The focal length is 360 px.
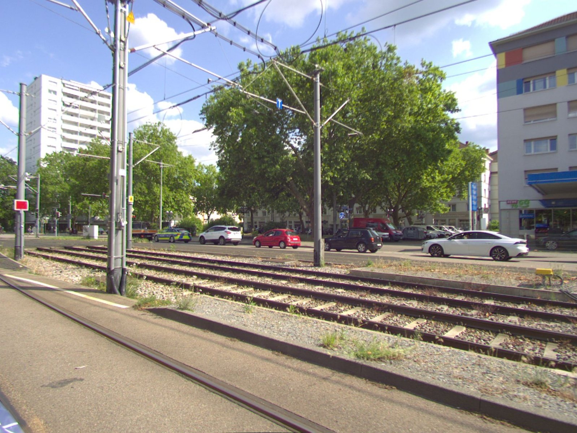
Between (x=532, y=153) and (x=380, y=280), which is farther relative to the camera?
(x=532, y=153)

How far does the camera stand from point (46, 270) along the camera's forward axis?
503 inches

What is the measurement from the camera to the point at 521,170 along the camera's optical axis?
34.7 m

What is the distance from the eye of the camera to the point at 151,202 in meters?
65.1

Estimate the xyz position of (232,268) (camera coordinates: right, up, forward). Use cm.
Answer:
(-225, -201, 1416)

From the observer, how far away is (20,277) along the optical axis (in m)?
9.74

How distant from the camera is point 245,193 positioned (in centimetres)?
4033

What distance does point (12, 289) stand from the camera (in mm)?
7891

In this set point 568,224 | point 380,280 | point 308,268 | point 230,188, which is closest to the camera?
point 380,280

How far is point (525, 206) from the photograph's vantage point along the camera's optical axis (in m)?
34.4

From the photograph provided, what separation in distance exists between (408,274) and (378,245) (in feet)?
35.3

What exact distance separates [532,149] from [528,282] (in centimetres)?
3059

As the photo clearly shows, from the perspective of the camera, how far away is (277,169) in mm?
30510

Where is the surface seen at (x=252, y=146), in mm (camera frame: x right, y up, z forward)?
(-3250, 6038, 31829)

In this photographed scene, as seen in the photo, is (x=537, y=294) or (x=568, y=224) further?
(x=568, y=224)

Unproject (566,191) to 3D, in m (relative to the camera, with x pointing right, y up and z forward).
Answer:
(22.23, 1.97, 30.38)

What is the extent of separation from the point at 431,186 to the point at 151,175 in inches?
1969

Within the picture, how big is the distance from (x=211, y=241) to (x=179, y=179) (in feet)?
155

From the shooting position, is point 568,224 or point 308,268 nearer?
point 308,268

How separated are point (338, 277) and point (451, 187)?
192 ft

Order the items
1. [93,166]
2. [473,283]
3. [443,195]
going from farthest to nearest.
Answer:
[93,166] → [443,195] → [473,283]

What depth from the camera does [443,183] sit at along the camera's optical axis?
51.4 meters

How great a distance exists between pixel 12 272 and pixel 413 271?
12637mm
